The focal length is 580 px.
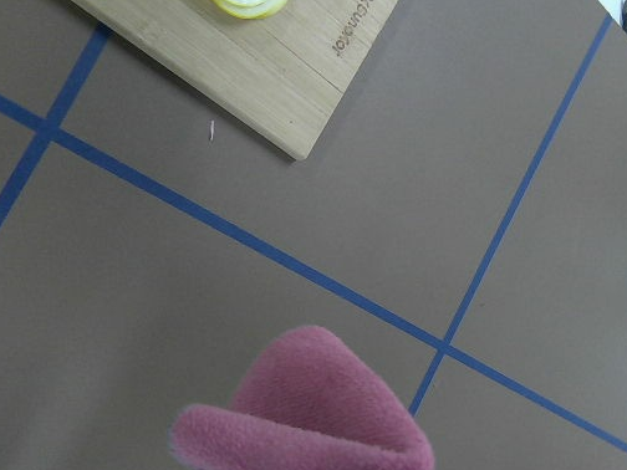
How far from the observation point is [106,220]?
1.395 ft

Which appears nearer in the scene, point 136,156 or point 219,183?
point 136,156

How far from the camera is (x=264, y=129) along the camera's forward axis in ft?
1.494

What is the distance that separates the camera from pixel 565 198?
61.5 cm

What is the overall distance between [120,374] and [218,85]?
0.749ft

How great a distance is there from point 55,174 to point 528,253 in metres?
0.450

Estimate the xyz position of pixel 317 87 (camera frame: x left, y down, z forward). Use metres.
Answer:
(-0.004, -0.117, 0.468)

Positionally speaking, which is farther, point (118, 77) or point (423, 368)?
point (423, 368)

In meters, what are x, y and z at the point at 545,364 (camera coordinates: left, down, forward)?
(-0.259, 0.145, 0.628)

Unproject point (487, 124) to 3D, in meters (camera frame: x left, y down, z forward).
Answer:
(-0.169, -0.107, 0.560)

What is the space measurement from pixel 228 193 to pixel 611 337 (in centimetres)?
49.8

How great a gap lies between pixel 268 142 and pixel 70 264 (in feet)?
0.568

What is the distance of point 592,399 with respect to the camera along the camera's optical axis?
0.668m

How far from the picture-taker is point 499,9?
21.76 inches

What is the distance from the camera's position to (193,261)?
454mm

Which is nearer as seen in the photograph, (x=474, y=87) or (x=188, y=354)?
(x=188, y=354)

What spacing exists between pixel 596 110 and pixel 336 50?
0.326m

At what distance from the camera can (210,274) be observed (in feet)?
1.512

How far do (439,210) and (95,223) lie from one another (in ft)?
0.992

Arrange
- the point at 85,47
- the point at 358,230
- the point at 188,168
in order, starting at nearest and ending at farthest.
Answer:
the point at 85,47 < the point at 188,168 < the point at 358,230

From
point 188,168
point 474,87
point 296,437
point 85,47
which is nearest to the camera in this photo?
point 296,437

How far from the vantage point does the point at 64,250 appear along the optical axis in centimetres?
41.6

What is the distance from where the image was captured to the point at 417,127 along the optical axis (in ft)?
1.729
